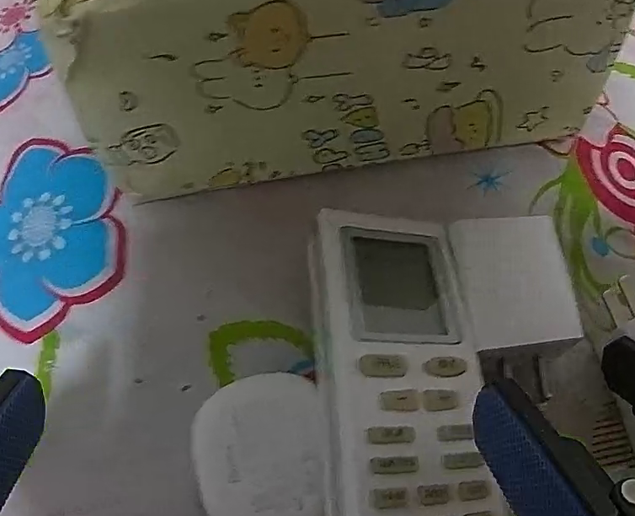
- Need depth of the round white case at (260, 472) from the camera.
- about 13.6 centimetres
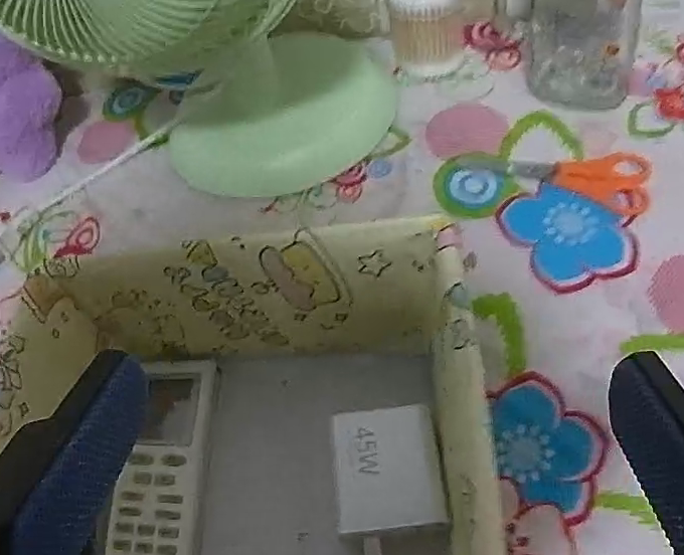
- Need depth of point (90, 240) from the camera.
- about 41.7 centimetres
